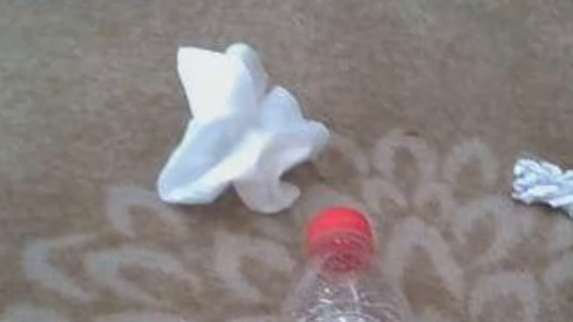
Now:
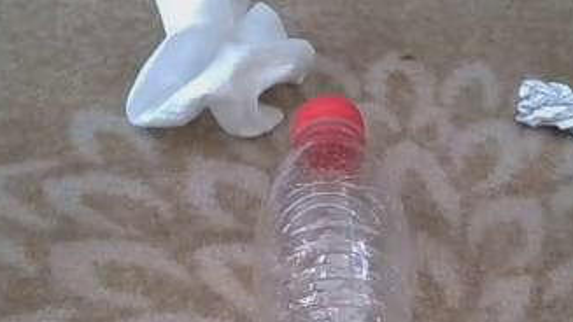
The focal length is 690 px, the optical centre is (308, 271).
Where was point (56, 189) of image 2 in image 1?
[96, 263]
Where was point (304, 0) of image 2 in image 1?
[314, 76]
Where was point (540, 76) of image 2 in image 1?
[533, 153]
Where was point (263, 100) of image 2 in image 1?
[283, 179]
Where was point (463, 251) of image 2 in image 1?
out of view
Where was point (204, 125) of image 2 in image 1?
[228, 200]
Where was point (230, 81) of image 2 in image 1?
[255, 165]
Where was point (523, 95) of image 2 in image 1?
[517, 174]
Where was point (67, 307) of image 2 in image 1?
out of view
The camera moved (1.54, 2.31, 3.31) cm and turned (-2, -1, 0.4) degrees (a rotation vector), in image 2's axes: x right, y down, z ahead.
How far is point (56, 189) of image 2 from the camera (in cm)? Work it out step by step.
Same point in image 1: (96, 263)
Lens distortion: small
Without the rotation = (96, 263) rotated by (2, 1, -0.4) degrees = (109, 240)
Parallax in x = 109 - 56 = 53 px
Pixels from centre = 109 - 308 = -199 px
Depth = (focal length * move right - pixels from centre * move ahead) / parallax = (690 * 1.54 - (-199) * 3.31) / 53 = (1062.6 - (-658.69)) / 53 = 1721.29 / 53 = 32.5 cm
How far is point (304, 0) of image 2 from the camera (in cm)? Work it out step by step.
Same point in image 1: (314, 76)
Lens distortion: small
Without the rotation = (314, 76) rotated by (2, 1, -0.4) degrees = (325, 50)
Parallax in y = 50 - 0 = 50 px
Pixels from centre = 50 - 271 = -221 px
Depth = (focal length * move down - pixels from centre * move ahead) / parallax = (690 * 2.31 - (-221) * 3.31) / 50 = (1593.9 - (-731.51)) / 50 = 2325.41 / 50 = 46.5 cm
